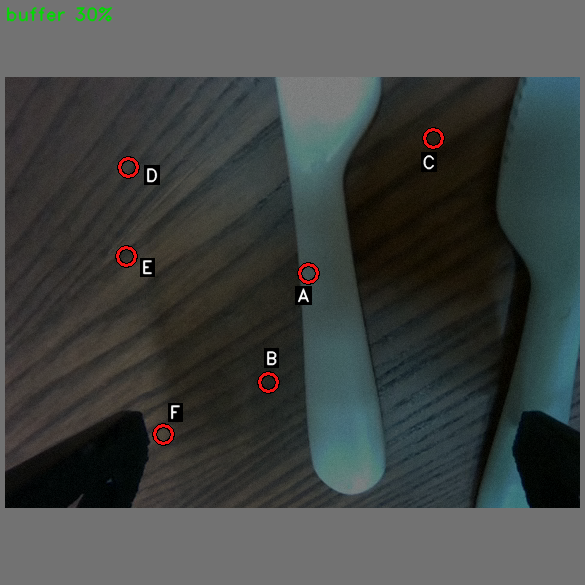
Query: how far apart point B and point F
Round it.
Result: 0.04 m.
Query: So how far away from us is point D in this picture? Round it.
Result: 0.10 m.
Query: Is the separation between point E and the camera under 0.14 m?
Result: Yes.
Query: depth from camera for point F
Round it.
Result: 0.13 m.
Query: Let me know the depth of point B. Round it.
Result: 0.12 m.
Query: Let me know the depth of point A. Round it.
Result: 0.10 m.
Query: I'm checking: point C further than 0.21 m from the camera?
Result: No.
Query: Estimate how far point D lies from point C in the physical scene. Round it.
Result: 0.07 m.
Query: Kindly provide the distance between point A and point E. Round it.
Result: 0.05 m.
